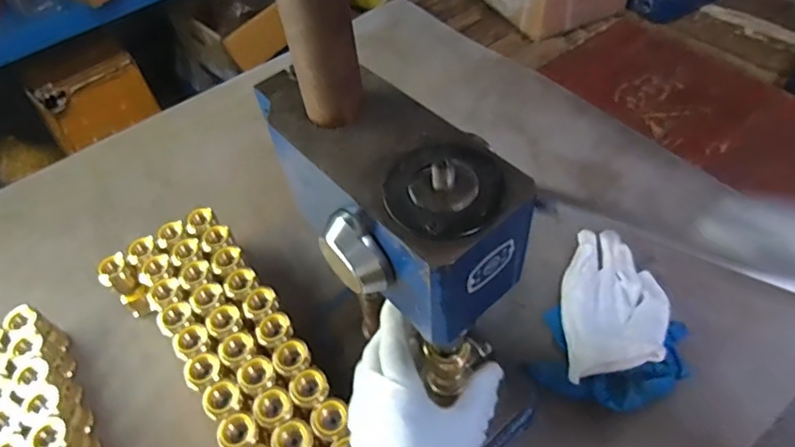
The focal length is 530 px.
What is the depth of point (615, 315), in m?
0.52
